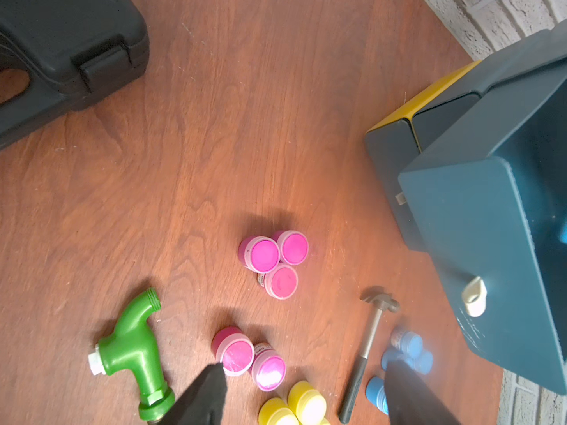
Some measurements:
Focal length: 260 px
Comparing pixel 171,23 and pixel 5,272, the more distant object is pixel 171,23.
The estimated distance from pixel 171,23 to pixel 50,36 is 11.2 centimeters.
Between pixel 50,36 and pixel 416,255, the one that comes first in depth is pixel 50,36.
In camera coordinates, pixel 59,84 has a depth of 17.4 centimeters.
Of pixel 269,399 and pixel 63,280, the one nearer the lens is pixel 63,280.
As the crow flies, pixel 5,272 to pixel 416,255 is 45.9 centimeters.
